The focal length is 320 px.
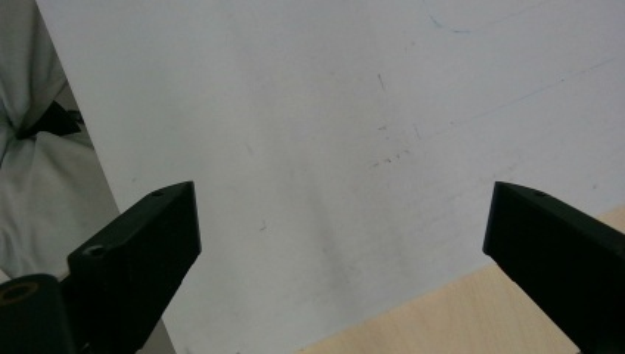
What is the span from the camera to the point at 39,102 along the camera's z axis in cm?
43.0

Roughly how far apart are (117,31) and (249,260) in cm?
21.3

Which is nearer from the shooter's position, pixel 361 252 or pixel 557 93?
pixel 361 252

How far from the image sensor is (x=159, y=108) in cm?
25.6

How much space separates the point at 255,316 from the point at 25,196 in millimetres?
293

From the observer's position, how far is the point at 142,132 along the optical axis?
0.835 feet

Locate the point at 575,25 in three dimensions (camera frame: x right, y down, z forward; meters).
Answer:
(0.240, -0.137, 0.290)

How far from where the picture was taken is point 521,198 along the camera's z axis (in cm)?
8.5

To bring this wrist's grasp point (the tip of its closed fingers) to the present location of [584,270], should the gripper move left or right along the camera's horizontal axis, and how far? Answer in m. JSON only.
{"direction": "right", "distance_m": 0.050}

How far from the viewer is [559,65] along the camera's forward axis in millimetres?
287

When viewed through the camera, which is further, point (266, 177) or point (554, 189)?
point (554, 189)

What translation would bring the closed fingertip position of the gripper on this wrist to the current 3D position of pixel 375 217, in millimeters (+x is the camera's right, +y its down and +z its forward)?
(44, 28, 155)

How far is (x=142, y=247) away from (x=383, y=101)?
0.786 ft

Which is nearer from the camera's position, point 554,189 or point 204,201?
point 204,201

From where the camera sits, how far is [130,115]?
10.01 inches

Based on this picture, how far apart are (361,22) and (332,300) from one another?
234mm

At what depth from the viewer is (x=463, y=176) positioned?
27.6cm

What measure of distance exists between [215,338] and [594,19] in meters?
0.433

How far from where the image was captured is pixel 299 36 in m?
0.268

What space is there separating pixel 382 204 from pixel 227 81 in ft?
0.534

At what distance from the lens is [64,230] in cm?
36.1

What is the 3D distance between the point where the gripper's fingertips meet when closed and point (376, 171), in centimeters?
16.4

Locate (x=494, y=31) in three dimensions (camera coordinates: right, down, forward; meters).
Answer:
(0.163, -0.129, 0.283)

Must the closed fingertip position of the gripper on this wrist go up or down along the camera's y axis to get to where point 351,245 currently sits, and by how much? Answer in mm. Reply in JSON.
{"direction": "down", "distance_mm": 50}

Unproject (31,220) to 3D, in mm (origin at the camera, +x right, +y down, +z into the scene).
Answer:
(-305, 48, 346)
